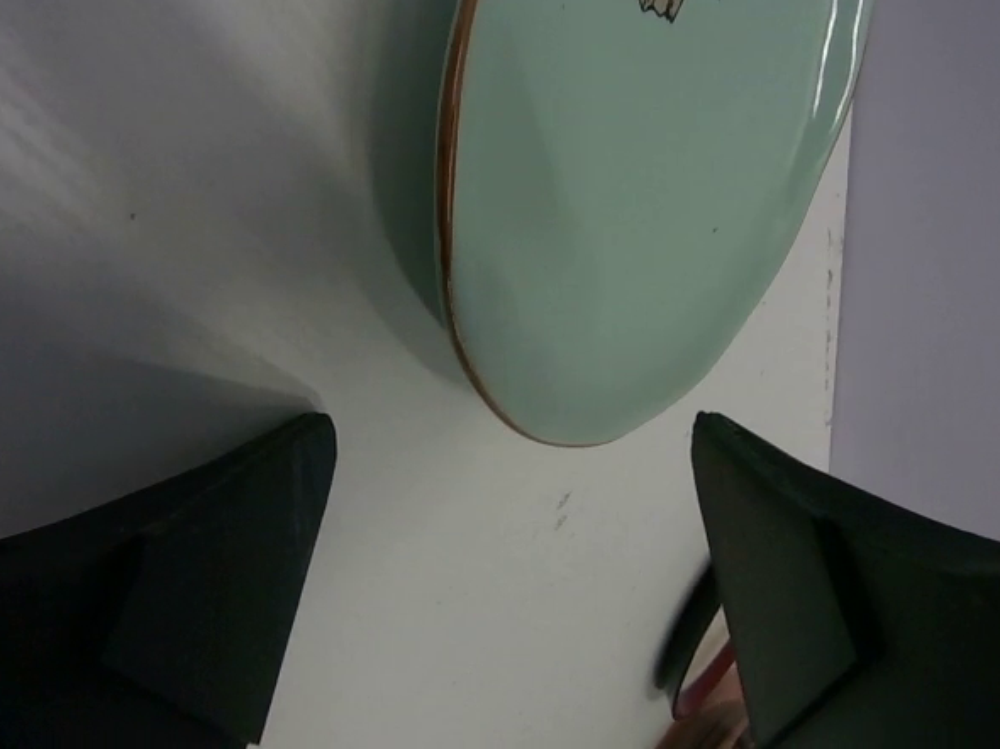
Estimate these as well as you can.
The left/right displacement of the mint green plate near x=644, y=100 relative to the tool tip is 3.6 cm to the right.
Looking down the gripper's axis, the fingertips are behind the mint green plate near x=644, y=100 by 8.3 cm.
